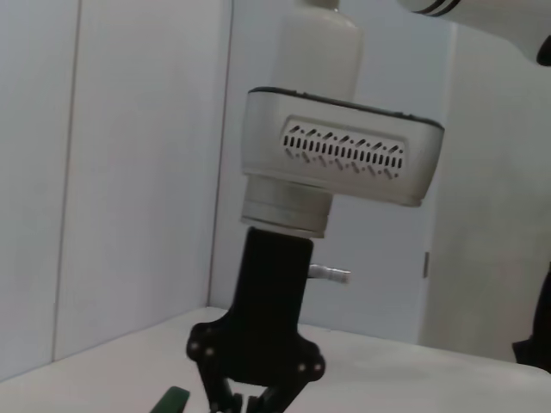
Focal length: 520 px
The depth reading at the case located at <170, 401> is 36.2cm.
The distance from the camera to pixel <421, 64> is 82.9cm.
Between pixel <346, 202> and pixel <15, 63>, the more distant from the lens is pixel <346, 202>.
